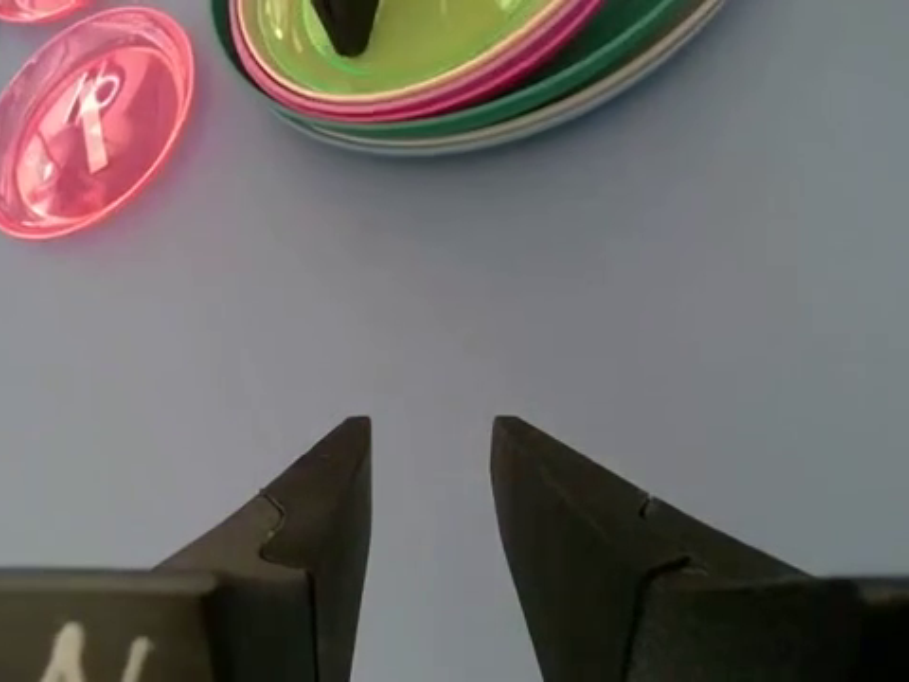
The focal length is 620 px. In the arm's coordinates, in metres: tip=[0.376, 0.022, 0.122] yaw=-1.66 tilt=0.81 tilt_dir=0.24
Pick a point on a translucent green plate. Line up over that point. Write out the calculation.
Translucent green plate: at (434, 35)
Where the gripper would land: (521, 530)
Offset right in the image ≈ -0.013 m
Offset up in the image ≈ 0.206 m
Image right, in the arm's axes = (cos(yaw), sin(yaw)) = (cos(-1.66), sin(-1.66)) = (-0.089, -0.996)
Image up, in the arm's axes = (-sin(yaw), cos(yaw)) = (0.996, -0.089)
Move = offset right × image right + offset up × image up = -0.013 × (-0.089, -0.996) + 0.206 × (0.996, -0.089) = (0.206, -0.005) m
New position = tip + move = (0.376, 0.022) + (0.206, -0.005) = (0.582, 0.017) m
Length of the move = √(0.206² + (-0.005)²) = 0.206 m
Already lined up (within 0.02 m)? 0.206 ≥ 0.02, so no
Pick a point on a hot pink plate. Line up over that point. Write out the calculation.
Hot pink plate: at (89, 114)
Where the gripper would land: (521, 530)
Offset right in the image ≈ -0.232 m
Offset up in the image ≈ 0.249 m
Image right, in the arm's axes = (cos(yaw), sin(yaw)) = (cos(-1.66), sin(-1.66)) = (-0.089, -0.996)
Image up, in the arm's axes = (-sin(yaw), cos(yaw)) = (0.996, -0.089)
Move = offset right × image right + offset up × image up = -0.232 × (-0.089, -0.996) + 0.249 × (0.996, -0.089) = (0.269, 0.209) m
New position = tip + move = (0.376, 0.022) + (0.269, 0.209) = (0.645, 0.231) m
Length of the move = √(0.269² + 0.209²) = 0.341 m
Already lined up (within 0.02 m)? 0.341 ≥ 0.02, so no
